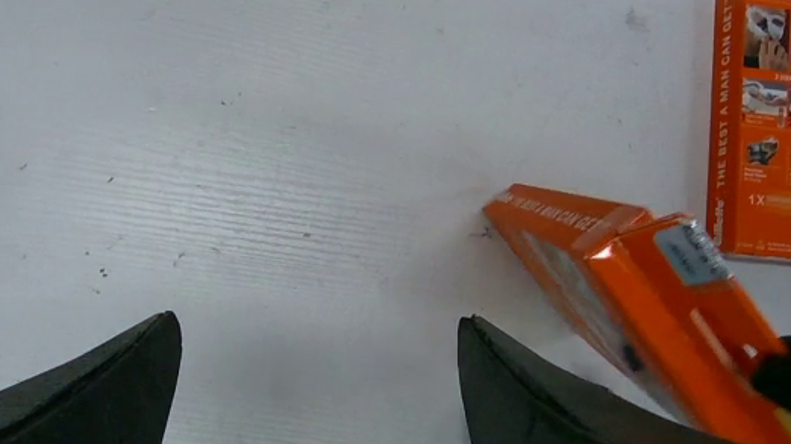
if the hand moves 300 mm straight ahead, does it still fall short of the orange pack located at (770, 114)
(yes/no) No
How far must the arm move sideways so the gripper is aligned with the orange pack located at (770, 114), in mm? No need to be exact. To line the gripper up with the orange pack located at (770, 114), it needs to move 265 mm to the right.
